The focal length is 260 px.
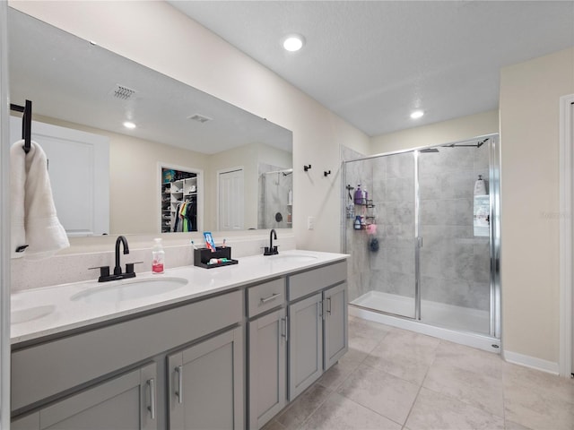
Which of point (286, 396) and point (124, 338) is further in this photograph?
point (286, 396)

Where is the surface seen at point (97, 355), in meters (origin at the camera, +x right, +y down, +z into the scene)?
(-0.58, 0.43, 0.79)

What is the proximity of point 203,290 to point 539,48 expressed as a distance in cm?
290

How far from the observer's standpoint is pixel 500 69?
2.19 metres

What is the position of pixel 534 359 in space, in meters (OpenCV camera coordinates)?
(1.95, 1.15, 2.03)

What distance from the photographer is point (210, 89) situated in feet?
5.70

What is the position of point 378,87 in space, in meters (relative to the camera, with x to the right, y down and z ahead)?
(0.91, -1.26, 2.52)

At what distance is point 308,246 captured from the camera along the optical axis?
8.59 feet

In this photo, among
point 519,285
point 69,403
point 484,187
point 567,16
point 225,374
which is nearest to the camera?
point 69,403

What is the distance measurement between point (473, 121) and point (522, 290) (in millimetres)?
2113

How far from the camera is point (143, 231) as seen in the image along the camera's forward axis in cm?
144

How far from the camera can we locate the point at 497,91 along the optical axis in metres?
2.59

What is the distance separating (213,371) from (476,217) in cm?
323

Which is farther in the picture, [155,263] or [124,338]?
[155,263]

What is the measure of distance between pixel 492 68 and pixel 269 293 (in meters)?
2.65

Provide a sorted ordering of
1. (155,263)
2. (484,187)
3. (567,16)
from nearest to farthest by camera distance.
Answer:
(155,263)
(567,16)
(484,187)

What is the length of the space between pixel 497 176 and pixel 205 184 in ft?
8.54

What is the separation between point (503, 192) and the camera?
2176 mm

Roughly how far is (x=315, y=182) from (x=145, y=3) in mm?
1914

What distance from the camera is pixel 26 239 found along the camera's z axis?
86cm

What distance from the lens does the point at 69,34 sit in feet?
3.86

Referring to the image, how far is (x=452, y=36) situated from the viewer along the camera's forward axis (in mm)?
1822

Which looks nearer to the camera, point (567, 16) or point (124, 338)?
point (124, 338)
